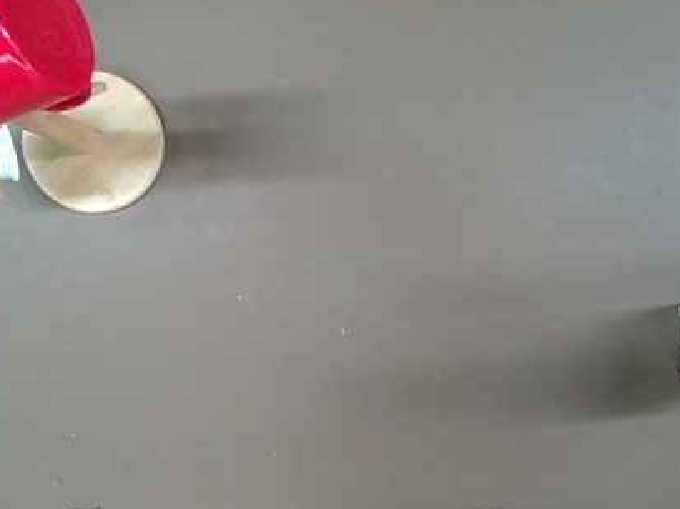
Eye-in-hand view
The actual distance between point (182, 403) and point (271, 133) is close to 26.4 cm.
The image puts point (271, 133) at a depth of 59.2 cm.
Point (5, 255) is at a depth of 58.8 cm.
